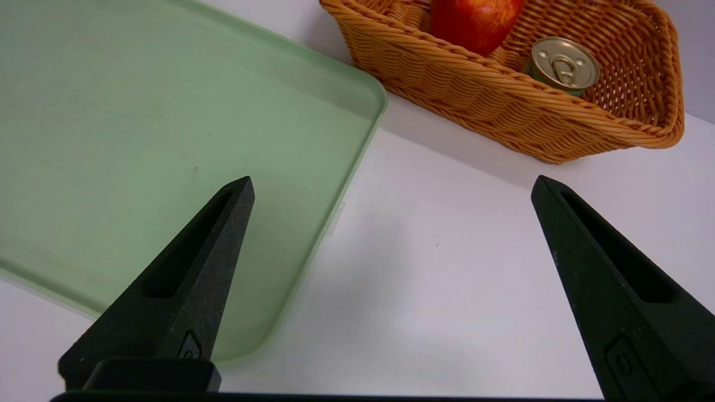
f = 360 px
Order the spot at pixel x=596, y=361 and the spot at pixel x=377, y=280 by distance to the camera: which is closest?
spot at pixel x=596, y=361
Compare the depth of the spot at pixel x=429, y=153 and the spot at pixel x=430, y=305; which is closer to the camera?
spot at pixel x=430, y=305
Is the spot at pixel x=633, y=131 further away from the camera than the spot at pixel x=438, y=118? Reply YES or NO.
NO
